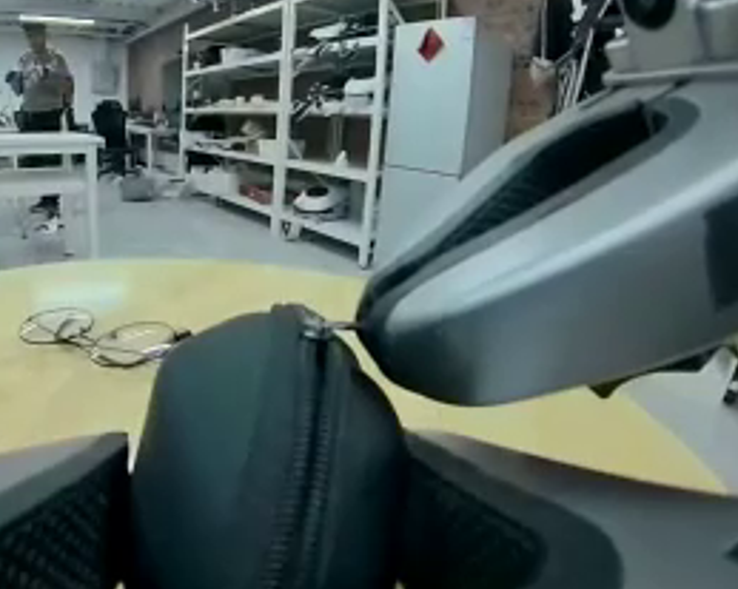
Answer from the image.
Q1. Taking depth into account, what's the distance between the spot at column 55, row 12 and the spot at column 406, row 58?
A1. approximately 18.2 ft

Q2. Depth-wise, the spot at column 406, row 58 or the spot at column 209, row 109: which comes first?
A2. the spot at column 406, row 58

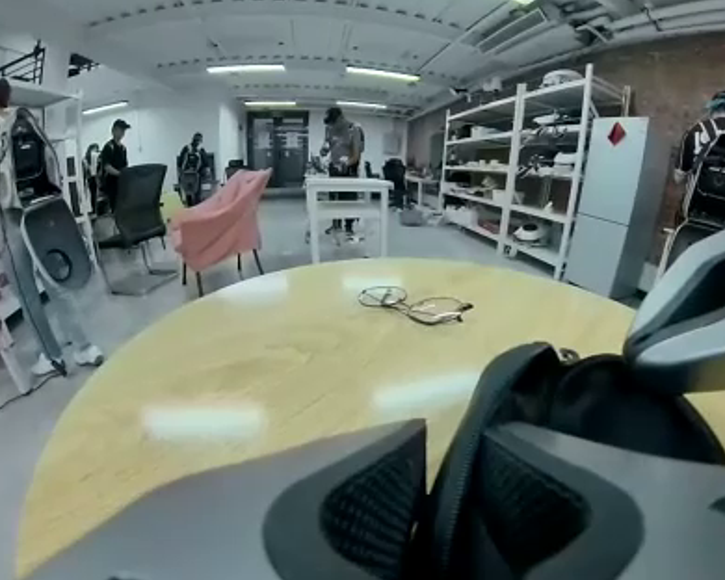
Q3. Taking depth into account, what's the distance between the red diamond label @ column 614, row 132 and the white cabinet @ column 606, row 225?
A3. approximately 2.5 ft

Q4. Depth-wise, the spot at column 556, row 315 or the red diamond label @ column 614, row 132: which comes first?
A4. the spot at column 556, row 315

